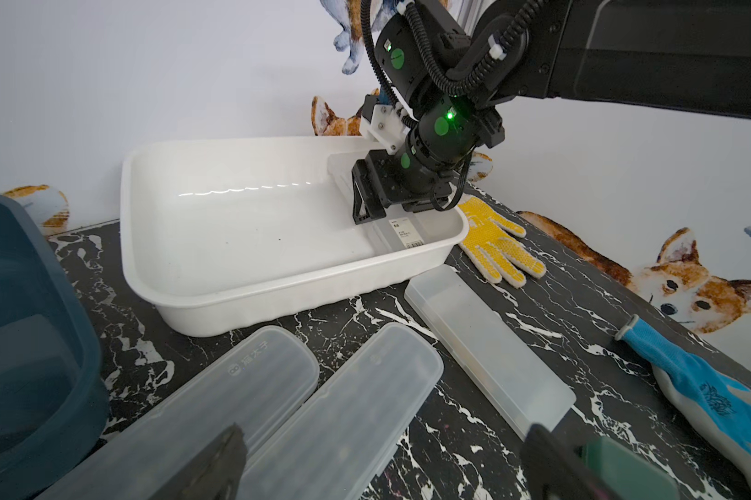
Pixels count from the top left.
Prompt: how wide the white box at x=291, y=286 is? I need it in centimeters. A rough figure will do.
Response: 34 centimeters

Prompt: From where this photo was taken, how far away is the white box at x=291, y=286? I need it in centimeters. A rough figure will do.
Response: 26 centimeters

